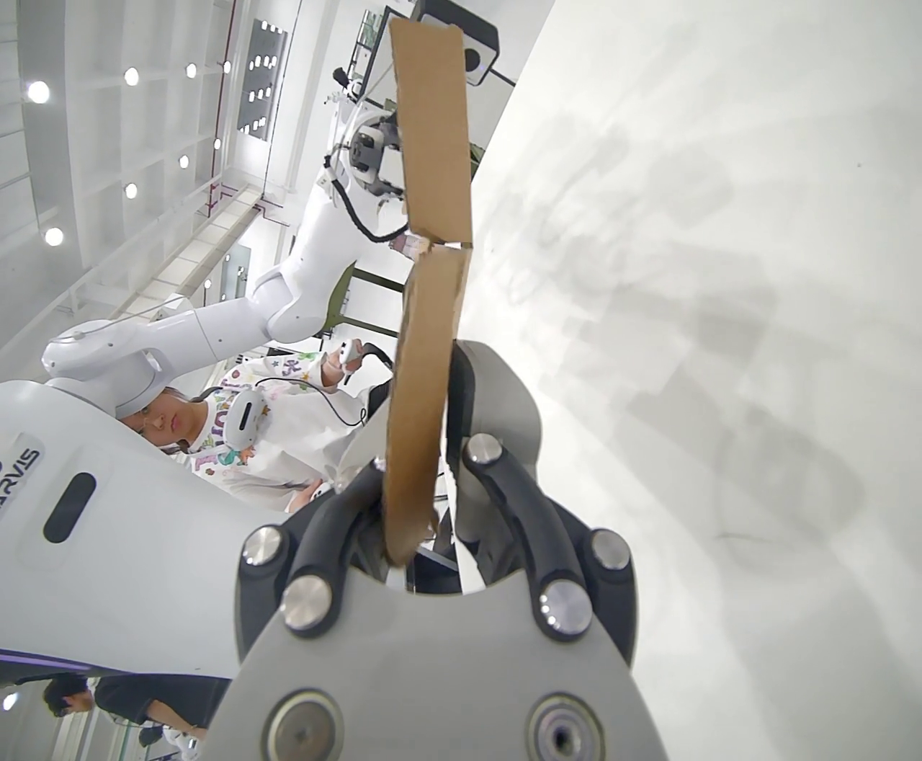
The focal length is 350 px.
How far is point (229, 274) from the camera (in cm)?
543.7
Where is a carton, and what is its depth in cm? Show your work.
Pixel: (428, 215)
Edges: (426, 539), (432, 25)
Size in the image = √((432 − 426)² + (539 − 25)²) = 514 px
Real size ≈ 12.8 cm
Depth = focal length × real size / size in the image = 350 × 12.8 / 514 = 8.7 cm
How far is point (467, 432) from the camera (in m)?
0.093
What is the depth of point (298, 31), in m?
4.187
